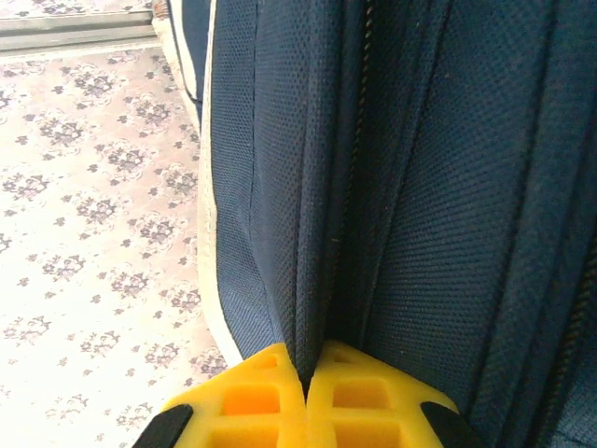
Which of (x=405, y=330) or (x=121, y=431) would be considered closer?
(x=405, y=330)

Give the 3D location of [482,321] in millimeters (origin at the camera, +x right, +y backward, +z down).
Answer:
(31, -62, 17)

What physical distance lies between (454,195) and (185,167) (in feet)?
1.875

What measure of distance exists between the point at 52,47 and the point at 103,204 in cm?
22.3

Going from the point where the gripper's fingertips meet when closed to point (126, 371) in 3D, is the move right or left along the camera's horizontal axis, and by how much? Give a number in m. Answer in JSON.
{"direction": "left", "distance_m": 0.249}

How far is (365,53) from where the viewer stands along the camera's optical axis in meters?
0.060

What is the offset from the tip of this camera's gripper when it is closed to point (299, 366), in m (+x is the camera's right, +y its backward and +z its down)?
(-0.001, 0.015, -0.005)

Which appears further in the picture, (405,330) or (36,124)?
(36,124)

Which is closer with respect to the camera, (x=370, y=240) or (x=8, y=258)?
(x=370, y=240)

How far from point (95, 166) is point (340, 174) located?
54.8 centimetres

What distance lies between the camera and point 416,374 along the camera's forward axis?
0.074 metres

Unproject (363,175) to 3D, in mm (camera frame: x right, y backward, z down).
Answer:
(12, -69, -9)

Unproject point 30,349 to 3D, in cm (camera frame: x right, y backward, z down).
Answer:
(-34.4, -46.0, 16.0)

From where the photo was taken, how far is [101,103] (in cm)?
52.9

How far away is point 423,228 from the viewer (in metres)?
0.066

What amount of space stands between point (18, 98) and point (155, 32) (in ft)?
0.698

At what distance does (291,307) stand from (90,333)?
20.72 inches

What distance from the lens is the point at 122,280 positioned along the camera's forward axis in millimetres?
522

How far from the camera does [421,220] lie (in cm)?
6.6

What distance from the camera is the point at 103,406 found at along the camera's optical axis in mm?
496

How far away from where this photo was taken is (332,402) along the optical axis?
65 mm

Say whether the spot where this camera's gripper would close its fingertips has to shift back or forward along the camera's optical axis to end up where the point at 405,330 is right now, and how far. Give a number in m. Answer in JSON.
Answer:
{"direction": "back", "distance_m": 0.020}

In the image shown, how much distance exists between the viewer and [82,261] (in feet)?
1.635

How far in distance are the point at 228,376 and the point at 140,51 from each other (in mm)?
620

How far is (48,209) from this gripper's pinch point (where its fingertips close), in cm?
51.9
